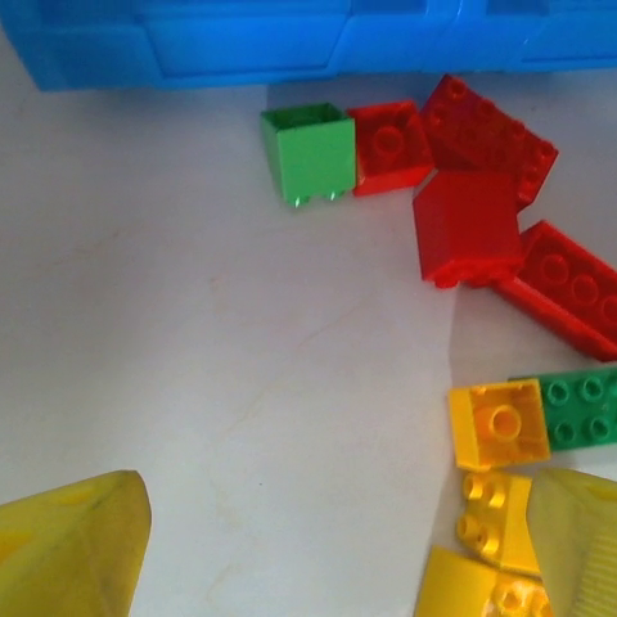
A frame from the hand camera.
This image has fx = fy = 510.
If the image's left-right axis were kept as is, which side of the red lego at (588, 302) would the green brick at (310, 138) be on: right or left?
(A) left
(B) right
A
Claim one: the green brick at (310, 138) sits left of the red lego at (588, 302). Claim two: the green brick at (310, 138) sits right of the red lego at (588, 302). Which claim is false, the first claim or the second claim?
(A) the second claim
(B) the first claim
A
